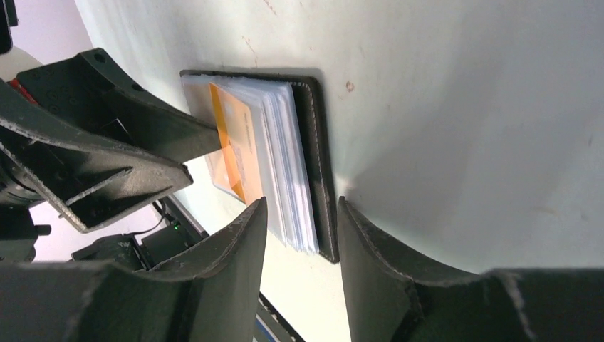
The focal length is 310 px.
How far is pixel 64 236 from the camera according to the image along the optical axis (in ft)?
2.161

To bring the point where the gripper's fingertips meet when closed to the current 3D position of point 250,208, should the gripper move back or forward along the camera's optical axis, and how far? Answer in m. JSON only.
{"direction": "back", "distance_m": 0.021}

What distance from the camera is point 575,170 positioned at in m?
0.074

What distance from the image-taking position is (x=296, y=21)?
12.6 cm

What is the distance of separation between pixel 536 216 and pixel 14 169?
11.47 inches

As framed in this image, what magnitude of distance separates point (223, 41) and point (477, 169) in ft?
0.498

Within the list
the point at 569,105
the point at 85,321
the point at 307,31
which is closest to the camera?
the point at 85,321

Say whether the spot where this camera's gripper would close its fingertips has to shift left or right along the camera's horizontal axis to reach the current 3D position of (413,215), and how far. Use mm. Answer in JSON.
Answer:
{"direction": "right", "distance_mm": 44}

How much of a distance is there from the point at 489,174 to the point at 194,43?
19.7 cm

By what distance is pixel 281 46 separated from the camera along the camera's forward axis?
0.140 m

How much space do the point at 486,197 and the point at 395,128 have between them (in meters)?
0.037

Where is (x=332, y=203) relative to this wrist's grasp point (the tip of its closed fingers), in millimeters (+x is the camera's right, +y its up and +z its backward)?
(15, 1, -5)

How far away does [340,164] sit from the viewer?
141 millimetres

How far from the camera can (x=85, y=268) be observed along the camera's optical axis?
0.109 ft

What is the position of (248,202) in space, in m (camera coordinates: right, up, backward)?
(-0.040, -0.022, -0.219)

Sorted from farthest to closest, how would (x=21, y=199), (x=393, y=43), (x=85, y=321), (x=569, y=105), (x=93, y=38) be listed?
(x=93, y=38), (x=21, y=199), (x=393, y=43), (x=569, y=105), (x=85, y=321)

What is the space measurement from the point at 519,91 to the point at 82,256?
0.500 metres

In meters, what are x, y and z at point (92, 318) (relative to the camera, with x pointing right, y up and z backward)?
(-0.022, -0.015, -0.031)

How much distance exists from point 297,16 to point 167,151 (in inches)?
6.28

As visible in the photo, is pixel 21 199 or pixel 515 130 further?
pixel 21 199

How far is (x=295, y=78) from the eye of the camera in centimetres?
13.5

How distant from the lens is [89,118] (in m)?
0.216

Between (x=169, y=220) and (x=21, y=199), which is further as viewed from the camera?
(x=169, y=220)

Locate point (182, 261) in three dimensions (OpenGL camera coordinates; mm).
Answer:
(-31, -23, -77)

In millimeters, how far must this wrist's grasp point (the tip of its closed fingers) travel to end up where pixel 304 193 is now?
9

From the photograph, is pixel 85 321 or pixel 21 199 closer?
pixel 85 321

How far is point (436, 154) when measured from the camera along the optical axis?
10.1cm
